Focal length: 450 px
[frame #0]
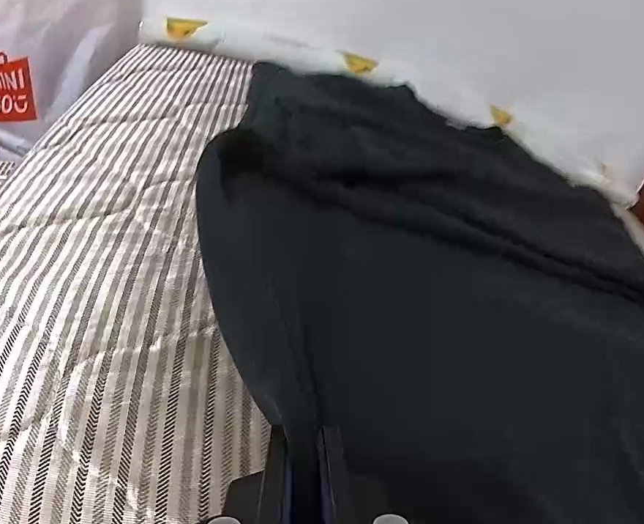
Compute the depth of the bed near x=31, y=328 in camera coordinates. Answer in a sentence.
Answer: The distance from the camera to the bed near x=31, y=328 is 17.1cm.
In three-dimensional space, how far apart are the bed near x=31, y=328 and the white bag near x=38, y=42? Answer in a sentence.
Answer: The distance separating the bed near x=31, y=328 and the white bag near x=38, y=42 is roughly 44.0cm.
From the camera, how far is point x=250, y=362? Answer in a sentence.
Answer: The camera sees point x=250, y=362 at a depth of 14.9cm.
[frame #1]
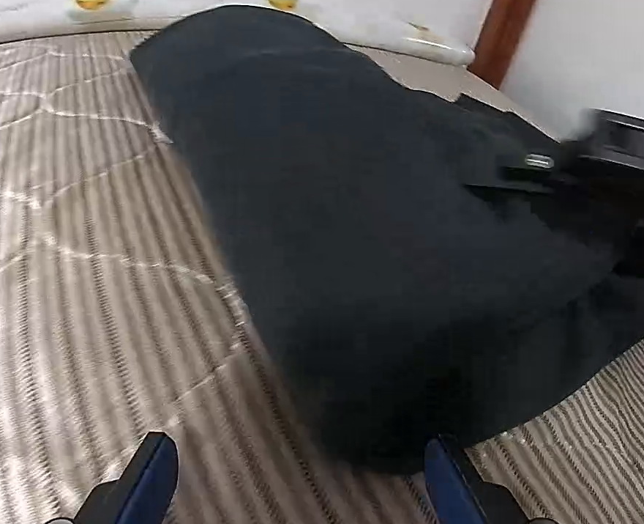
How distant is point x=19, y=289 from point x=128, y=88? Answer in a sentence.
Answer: The actual distance between point x=128, y=88 and point x=19, y=289 is close to 22.3cm.
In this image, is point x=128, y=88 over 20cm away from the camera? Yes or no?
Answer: yes
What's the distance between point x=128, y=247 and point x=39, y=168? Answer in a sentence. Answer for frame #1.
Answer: The estimated distance from point x=39, y=168 to point x=128, y=247 is 9.2cm.
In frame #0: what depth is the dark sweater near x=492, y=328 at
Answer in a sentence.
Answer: Relative to the camera, the dark sweater near x=492, y=328 sits at a depth of 24.4cm.
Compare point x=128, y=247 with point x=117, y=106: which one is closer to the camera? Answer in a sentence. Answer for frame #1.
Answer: Of point x=128, y=247 and point x=117, y=106, the one in front from the camera's view is point x=128, y=247.
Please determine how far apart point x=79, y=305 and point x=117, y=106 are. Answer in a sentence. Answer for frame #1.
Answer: Measured point to point, point x=79, y=305 and point x=117, y=106 are 19.4cm apart.
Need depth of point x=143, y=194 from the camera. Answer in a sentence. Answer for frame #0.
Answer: The estimated depth of point x=143, y=194 from the camera is 27.5cm.
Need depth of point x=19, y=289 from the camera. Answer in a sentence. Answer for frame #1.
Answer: Relative to the camera, point x=19, y=289 sits at a depth of 15.1cm.
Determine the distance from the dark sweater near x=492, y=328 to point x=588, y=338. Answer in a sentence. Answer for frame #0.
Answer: Taking depth into account, the dark sweater near x=492, y=328 and point x=588, y=338 are 8.9cm apart.
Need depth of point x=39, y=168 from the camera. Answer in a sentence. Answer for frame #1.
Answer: From the lens, point x=39, y=168 is about 21.3cm away.
